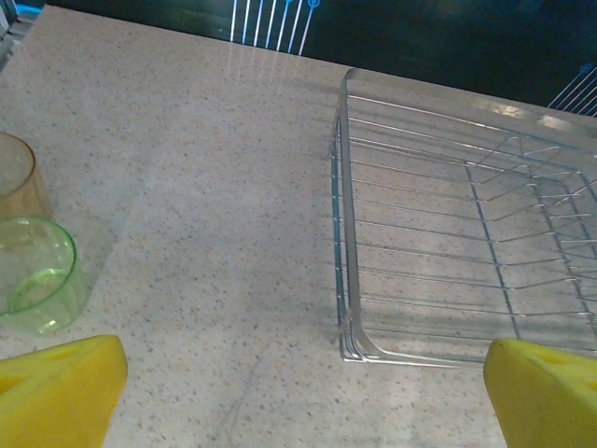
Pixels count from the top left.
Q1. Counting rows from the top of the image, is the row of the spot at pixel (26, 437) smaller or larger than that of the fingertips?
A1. The row number is larger for the spot at pixel (26, 437).

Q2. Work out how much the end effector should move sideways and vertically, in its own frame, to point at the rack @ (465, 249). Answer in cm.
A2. It's 20.0 cm right and 16.0 cm down.

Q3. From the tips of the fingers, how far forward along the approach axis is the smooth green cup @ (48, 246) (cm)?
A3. The smooth green cup @ (48, 246): 17.5 cm.

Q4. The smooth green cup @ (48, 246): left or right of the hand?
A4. Left, I think.

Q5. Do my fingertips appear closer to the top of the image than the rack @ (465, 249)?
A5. No.

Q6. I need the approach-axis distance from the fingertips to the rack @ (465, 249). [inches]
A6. 12.7 in from the fingertips.

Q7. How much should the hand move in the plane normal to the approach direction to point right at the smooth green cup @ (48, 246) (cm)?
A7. It's 20.3 cm left and 7.3 cm down.

